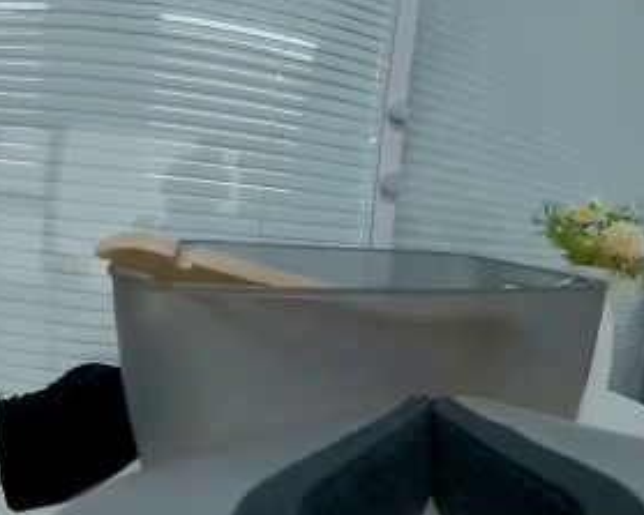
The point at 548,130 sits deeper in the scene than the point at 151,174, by 12 cm.
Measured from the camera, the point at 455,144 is 53 cm away.
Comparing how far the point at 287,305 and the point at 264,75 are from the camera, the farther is the point at 264,75.
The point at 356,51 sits 47 cm from the camera.
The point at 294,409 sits 17 cm from the camera.
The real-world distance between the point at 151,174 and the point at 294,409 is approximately 38 cm.
